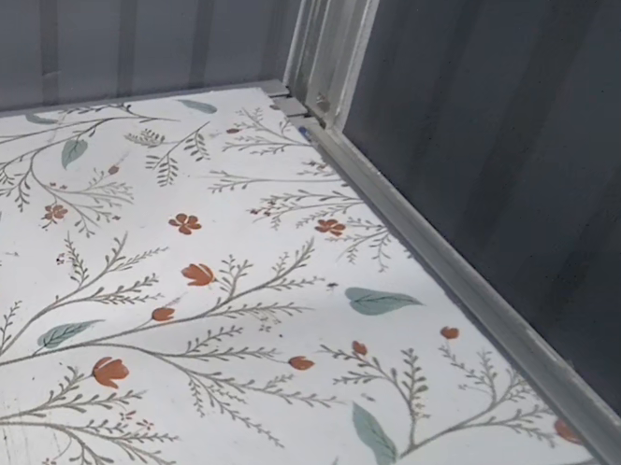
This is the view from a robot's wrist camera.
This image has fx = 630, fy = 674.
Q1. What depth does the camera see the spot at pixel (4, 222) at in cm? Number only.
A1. 30.9

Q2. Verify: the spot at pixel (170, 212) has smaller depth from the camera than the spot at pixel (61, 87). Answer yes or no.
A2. Yes.

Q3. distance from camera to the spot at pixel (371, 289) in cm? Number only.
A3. 32.7

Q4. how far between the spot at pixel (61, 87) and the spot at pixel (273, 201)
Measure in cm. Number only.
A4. 19.3

